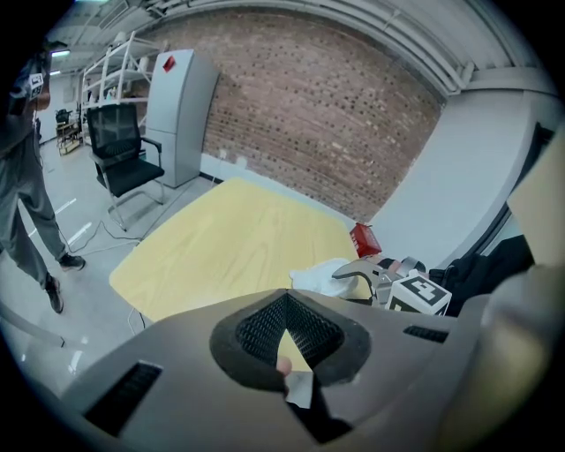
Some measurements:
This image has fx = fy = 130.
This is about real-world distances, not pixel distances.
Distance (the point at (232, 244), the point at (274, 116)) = 1.50 metres.
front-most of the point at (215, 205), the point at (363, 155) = The point at (215, 205).
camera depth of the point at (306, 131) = 1.25 metres.
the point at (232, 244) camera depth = 0.30 metres.
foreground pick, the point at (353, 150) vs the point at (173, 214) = The point at (173, 214).
